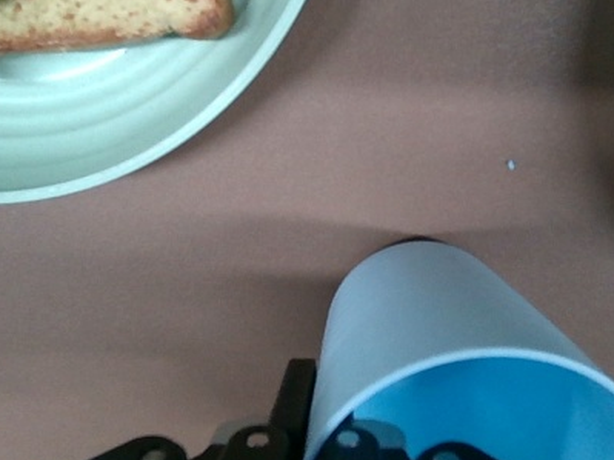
The photo places the cup at pixel (476, 339) at a depth of 11.4 cm.
Subtracting the depth of the surface at (420, 59) from that of the surface at (40, 402) gives 5.0 cm.
The photo places the surface at (76, 286) at a depth of 20.1 cm.
The distance from the camera to the surface at (277, 382) is 21.0 cm.
From the viewpoint of this photo, the surface at (500, 394) is 18.4 cm away.
The camera sees the surface at (433, 70) at a depth of 16.9 cm.
The distance from the camera to the surface at (199, 268) is 19.6 cm.
